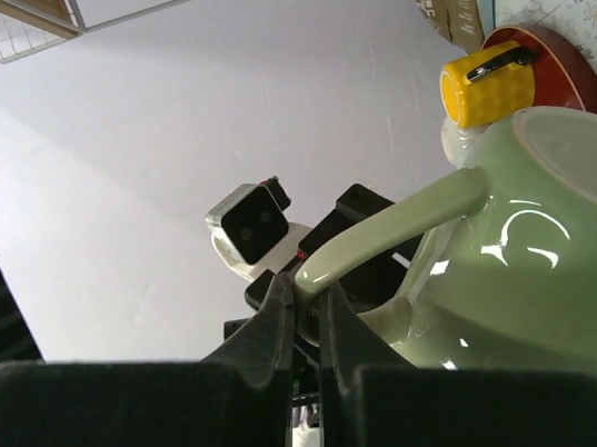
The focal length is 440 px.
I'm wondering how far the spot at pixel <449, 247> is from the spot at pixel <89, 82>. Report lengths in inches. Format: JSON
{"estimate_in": 32.0}
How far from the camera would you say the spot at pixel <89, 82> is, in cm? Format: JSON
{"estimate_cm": 77.9}
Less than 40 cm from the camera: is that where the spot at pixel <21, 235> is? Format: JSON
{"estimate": false}
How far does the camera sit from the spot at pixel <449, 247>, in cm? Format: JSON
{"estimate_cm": 12.4}
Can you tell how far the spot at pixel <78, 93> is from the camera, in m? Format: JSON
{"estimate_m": 0.784}
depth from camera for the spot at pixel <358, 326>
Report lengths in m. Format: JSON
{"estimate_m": 0.097}
